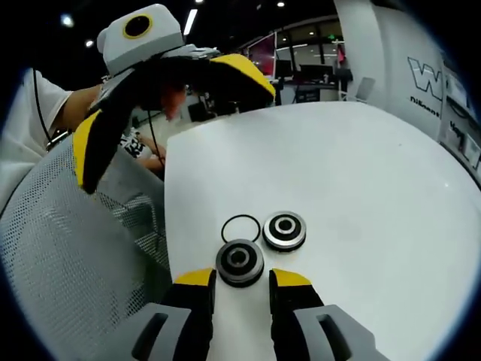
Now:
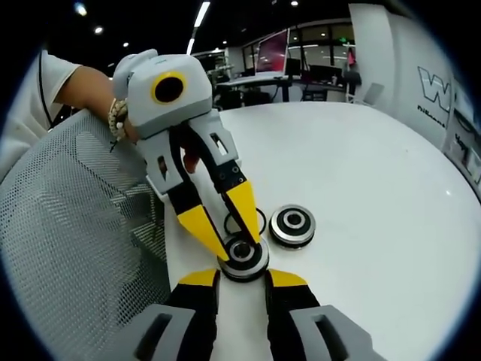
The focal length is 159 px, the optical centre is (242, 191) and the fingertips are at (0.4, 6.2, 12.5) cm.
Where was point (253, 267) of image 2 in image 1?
[249, 272]
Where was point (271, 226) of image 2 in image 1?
[264, 232]
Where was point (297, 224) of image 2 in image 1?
[288, 229]
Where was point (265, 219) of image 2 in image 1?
[259, 226]
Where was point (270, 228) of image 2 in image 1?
[264, 234]
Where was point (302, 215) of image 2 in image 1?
[293, 220]
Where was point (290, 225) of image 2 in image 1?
[281, 231]
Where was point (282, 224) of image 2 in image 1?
[274, 230]
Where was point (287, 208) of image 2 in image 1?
[278, 215]
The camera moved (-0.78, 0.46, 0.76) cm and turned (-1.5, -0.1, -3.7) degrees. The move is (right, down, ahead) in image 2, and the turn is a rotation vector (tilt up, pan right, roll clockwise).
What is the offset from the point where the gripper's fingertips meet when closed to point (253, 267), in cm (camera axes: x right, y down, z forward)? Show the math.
In image 1: (249, 272)
Lens distortion: too large to triangulate
Depth by eye ≈ 11.3 cm
Right of the camera ≈ 0.9 cm
Down from the camera ≈ 5.9 cm
From the fingertips = (right, down, depth) - fingertips = (0.9, 5.9, 11.3) - (0.4, 6.2, 12.5) = (0.5, -0.3, -1.2) cm
Between the fingers? yes
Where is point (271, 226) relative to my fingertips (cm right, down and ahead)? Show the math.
In image 1: (264, 232)
Lens distortion: small
With the camera's turn undone = (264, 232) rotated by (1.5, 0.1, 3.7) degrees = (262, 229)
Parallax in x = 262 - 271 = -9 px, too small to triangulate
Depth by eye ≈ 13.9 cm
Right of the camera = (x - centre x) * depth / focal length = (271 - 242) * 13.9 / 159 = 2.5 cm
Down from the camera = (y - centre y) * depth / focal length = (226 - 191) * 13.9 / 159 = 3.1 cm
From the fingertips = (right, down, depth) - fingertips = (2.5, 3.1, 13.9) - (0.4, 6.2, 12.5) = (2.1, -3.1, 1.4) cm
Between the fingers? no
